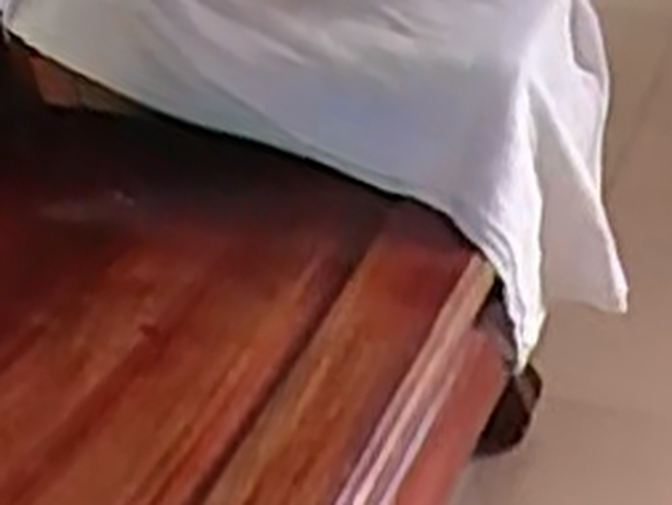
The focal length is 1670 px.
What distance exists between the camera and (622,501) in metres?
1.393

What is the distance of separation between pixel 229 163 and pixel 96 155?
0.099 m

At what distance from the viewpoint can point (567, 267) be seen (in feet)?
3.797

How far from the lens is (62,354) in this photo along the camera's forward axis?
3.245ft

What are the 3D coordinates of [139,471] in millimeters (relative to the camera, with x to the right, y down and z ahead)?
(-109, 121, 924)

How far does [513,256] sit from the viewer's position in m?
1.097

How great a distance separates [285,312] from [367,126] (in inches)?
6.01

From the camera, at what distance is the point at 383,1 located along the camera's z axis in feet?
3.721

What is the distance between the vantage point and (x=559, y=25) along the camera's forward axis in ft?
3.735

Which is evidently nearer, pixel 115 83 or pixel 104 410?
pixel 104 410

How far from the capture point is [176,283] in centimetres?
104.7

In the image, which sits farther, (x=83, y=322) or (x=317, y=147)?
(x=317, y=147)

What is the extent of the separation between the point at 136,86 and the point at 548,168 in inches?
11.07

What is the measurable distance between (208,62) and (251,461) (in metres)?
0.315

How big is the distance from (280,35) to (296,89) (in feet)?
0.133

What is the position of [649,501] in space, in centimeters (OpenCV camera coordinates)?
(26.5, 21.0, 139.9)

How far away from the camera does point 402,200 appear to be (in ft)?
3.637

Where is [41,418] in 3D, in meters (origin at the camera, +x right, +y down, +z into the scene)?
(-0.168, 0.094, 0.953)

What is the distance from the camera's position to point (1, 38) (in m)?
1.209

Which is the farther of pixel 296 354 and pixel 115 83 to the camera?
pixel 115 83

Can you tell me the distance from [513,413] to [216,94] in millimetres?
477
